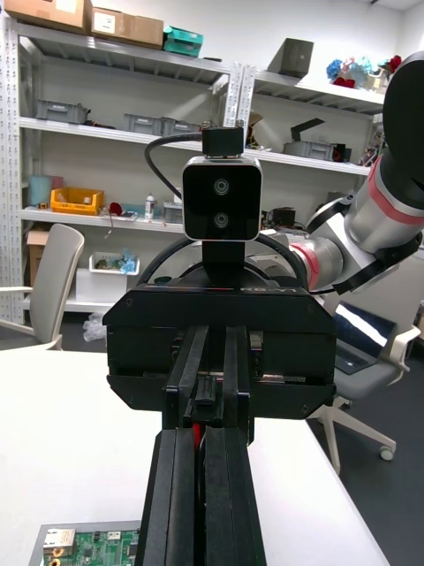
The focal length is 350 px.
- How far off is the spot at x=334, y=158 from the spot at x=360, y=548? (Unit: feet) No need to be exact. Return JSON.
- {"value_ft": 9}
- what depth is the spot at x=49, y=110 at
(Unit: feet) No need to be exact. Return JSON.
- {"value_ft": 7}
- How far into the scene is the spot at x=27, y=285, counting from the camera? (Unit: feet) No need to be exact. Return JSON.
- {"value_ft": 8}
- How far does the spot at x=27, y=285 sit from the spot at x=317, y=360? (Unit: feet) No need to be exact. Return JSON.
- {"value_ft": 9}
